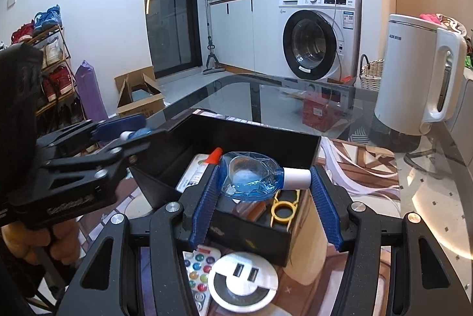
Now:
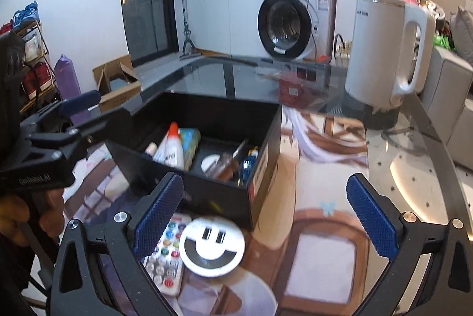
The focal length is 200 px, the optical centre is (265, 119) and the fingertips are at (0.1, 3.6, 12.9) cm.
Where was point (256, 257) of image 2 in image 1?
[287, 292]
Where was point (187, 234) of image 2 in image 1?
[217, 269]
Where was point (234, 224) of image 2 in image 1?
[266, 261]
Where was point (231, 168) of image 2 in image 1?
[264, 201]
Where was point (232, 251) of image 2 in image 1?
[265, 288]
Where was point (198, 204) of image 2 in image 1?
[230, 240]
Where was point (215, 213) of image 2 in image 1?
[248, 249]
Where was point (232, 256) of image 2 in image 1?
[264, 293]
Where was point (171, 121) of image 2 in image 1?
[198, 146]
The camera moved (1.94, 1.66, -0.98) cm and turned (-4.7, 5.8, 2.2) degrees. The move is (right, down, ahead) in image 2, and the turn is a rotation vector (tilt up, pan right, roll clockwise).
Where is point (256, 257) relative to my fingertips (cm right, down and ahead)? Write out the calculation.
Match in image 1: (287, 292)
Lens distortion: too large to triangulate
Depth by eye: about 14.7 cm
Right of the camera: about -0.8 cm
Down from the camera: about 12.3 cm
Offset = (right, down, depth) - fingertips = (-0.8, 12.3, 14.7) - (0.1, 3.6, 12.9) = (-0.9, 8.7, 1.8) cm
Between the fingers? no
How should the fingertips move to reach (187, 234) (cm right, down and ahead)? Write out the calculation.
Match in image 1: (217, 269)
Lens distortion: too large to triangulate
Depth by eye: about 14.7 cm
Right of the camera: about -7.0 cm
Down from the camera: about 10.2 cm
Offset = (right, down, depth) - fingertips = (-7.0, 10.2, 14.7) - (0.1, 3.6, 12.9) = (-7.1, 6.6, 1.8) cm
Between the fingers? no
